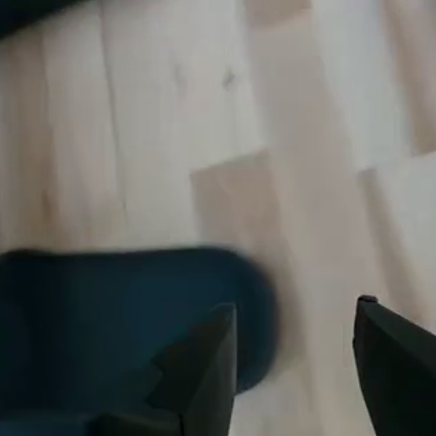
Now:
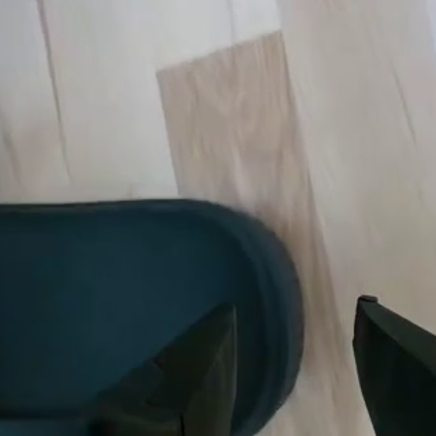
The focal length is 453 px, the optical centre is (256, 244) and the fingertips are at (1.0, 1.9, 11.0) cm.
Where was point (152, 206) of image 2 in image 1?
[185, 252]
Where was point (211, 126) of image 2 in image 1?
[223, 204]
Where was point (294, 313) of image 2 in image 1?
[276, 326]
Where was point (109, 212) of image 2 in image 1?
[156, 255]
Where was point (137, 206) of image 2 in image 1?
[175, 252]
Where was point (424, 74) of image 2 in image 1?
[350, 175]
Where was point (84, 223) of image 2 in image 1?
[141, 262]
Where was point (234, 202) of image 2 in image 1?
[239, 250]
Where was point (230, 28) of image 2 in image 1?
[234, 147]
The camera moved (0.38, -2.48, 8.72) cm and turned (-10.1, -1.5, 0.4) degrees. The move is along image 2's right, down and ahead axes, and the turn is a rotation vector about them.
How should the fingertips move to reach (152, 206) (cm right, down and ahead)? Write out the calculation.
In image 1: (185, 252)
Lens distortion: small
Without the rotation = (185, 252) rotated by (10.1, 1.5, -0.4) degrees = (196, 172)
Parallax in x = 196 - 152 = 44 px
Pixels from centre = 196 - 256 = -60 px
Depth = (focal length * move right - pixels from centre * move ahead) / parallax = (453 * 0.38 - (-60) * 8.72) / 44 = (172.14 - (-523.2)) / 44 = 695.34 / 44 = 15.8 cm
Right of the camera = (x - centre x) * depth / focal length = (152 - 256) * 15.8 / 453 = -3.6 cm
Down from the camera = (y - centre y) * depth / focal length = (206 - 244) * 15.8 / 453 = -1.3 cm
Offset = (right, down, depth) - fingertips = (-3.6, -1.3, 15.8) - (1.0, 1.9, 11.0) = (-4.6, -3.2, 4.8) cm
Would closing now pinch that exact spot? no
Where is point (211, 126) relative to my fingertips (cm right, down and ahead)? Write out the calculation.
In image 1: (223, 204)
Lens distortion: small
Without the rotation = (223, 204) rotated by (10.1, 1.5, -0.4) degrees = (234, 122)
Parallax in x = 234 - 211 = 23 px
Pixels from centre = 234 - 256 = -22 px
Depth = (focal length * move right - pixels from centre * move ahead) / parallax = (453 * 0.38 - (-22) * 8.72) / 23 = (172.14 - (-191.84)) / 23 = 363.98 / 23 = 15.8 cm
Right of the camera = (x - centre x) * depth / focal length = (211 - 256) * 15.8 / 453 = -1.6 cm
Down from the camera = (y - centre y) * depth / focal length = (126 - 244) * 15.8 / 453 = -4.1 cm
Offset = (right, down, depth) - fingertips = (-1.6, -4.1, 15.8) - (1.0, 1.9, 11.0) = (-2.6, -6.0, 4.8) cm
Would closing now pinch that exact spot? no
